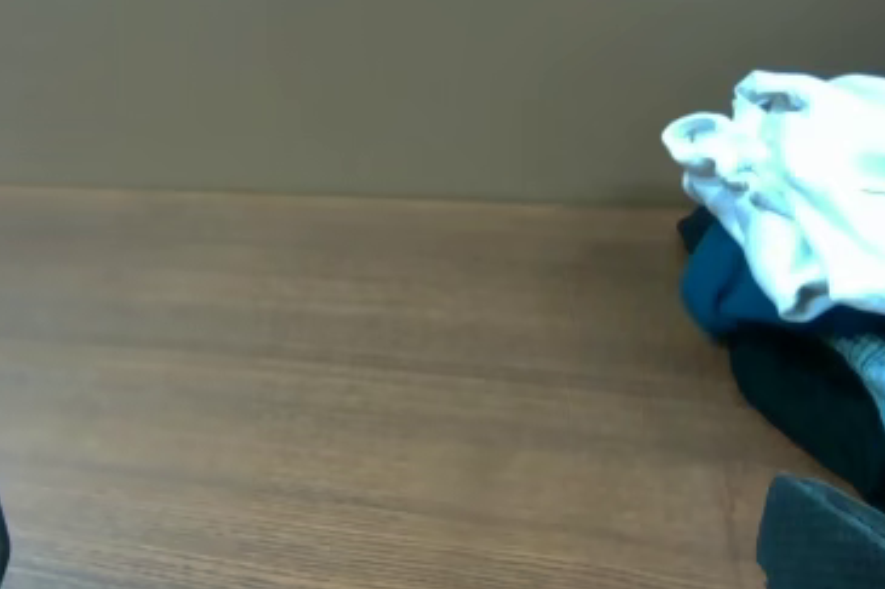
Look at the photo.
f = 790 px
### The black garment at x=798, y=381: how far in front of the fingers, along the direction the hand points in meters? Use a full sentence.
The approach-axis offset between the TCP and the black garment at x=798, y=381 is 0.235 meters.

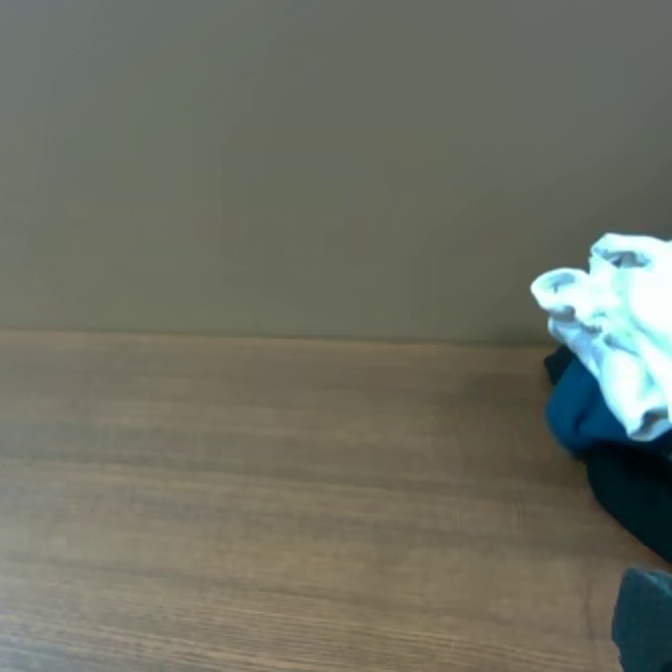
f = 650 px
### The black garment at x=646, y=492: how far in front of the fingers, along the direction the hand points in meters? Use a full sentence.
The approach-axis offset between the TCP and the black garment at x=646, y=492 is 0.233 meters.

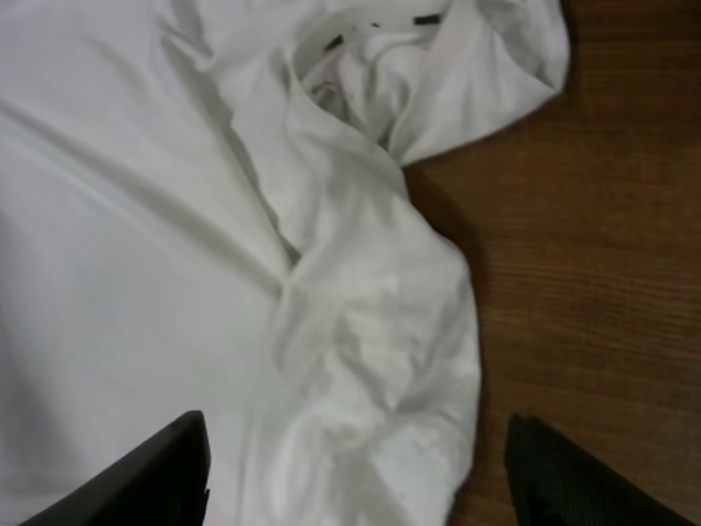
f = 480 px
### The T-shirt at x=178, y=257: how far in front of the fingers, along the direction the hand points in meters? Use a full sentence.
The approach-axis offset between the TCP and the T-shirt at x=178, y=257 is 0.209 meters.

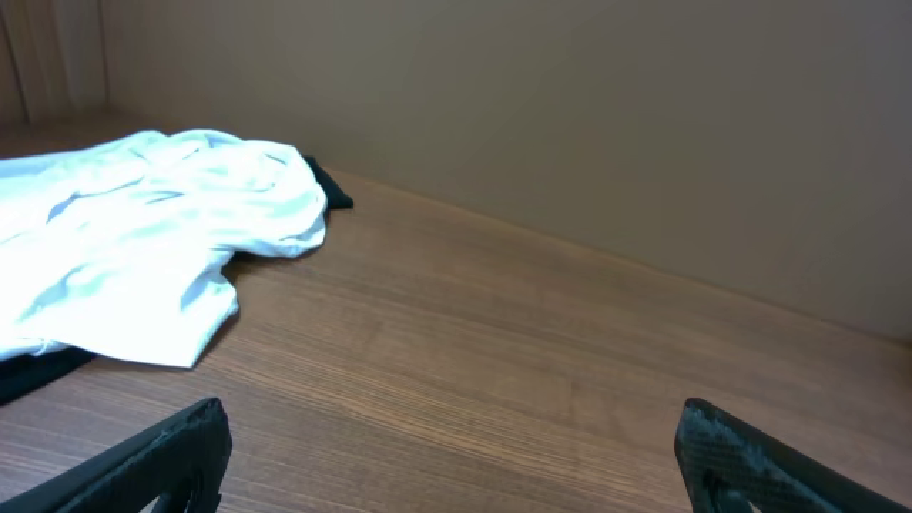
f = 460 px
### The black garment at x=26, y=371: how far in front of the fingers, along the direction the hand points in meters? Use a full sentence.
The approach-axis offset between the TCP and the black garment at x=26, y=371 is 0.132 meters.

